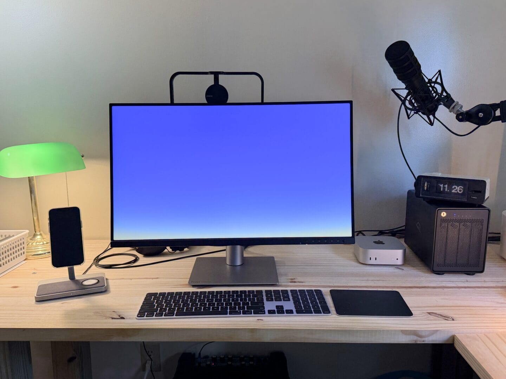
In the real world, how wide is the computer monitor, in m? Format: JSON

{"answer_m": 0.6}

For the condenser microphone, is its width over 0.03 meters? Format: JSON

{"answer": true}

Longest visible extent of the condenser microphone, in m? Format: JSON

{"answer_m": 0.2}

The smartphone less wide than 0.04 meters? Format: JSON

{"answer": false}

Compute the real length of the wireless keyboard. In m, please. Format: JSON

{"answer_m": 0.4}

